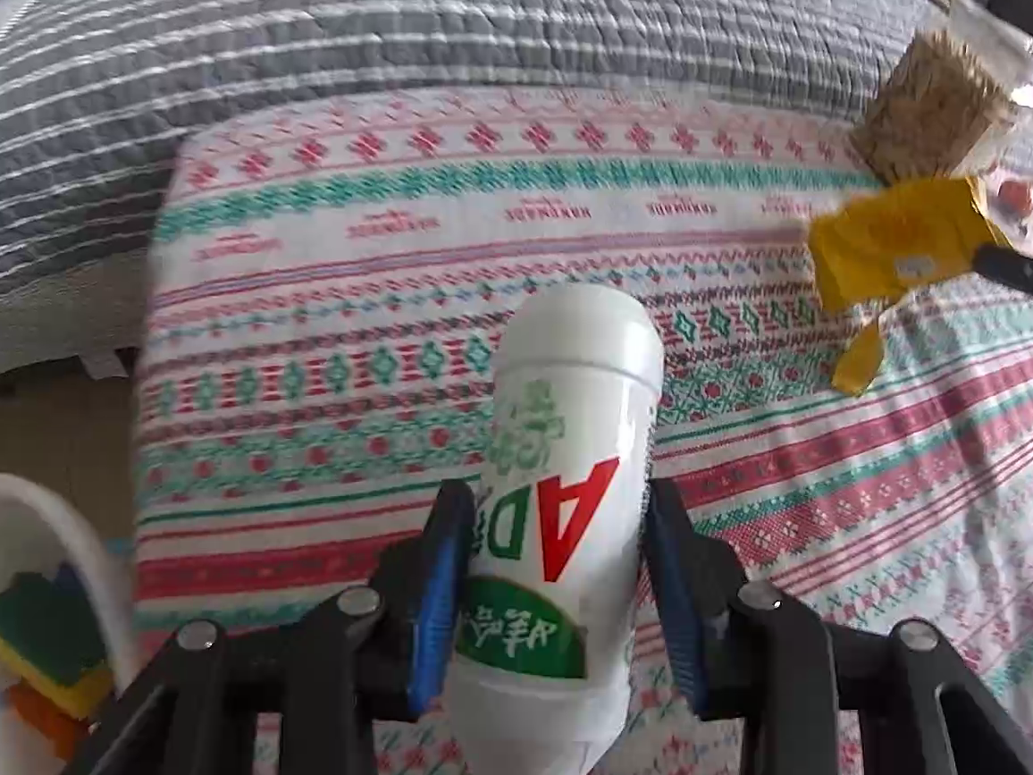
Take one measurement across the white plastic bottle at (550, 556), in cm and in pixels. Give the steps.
True span: about 3.2 cm
Edge pixels: (473, 546), (637, 569)
Apparent span = sqrt((637 - 473)^2 + (569 - 546)^2) = 166 px
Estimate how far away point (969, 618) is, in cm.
18.1
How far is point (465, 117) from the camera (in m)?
0.26
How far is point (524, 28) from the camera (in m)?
0.28
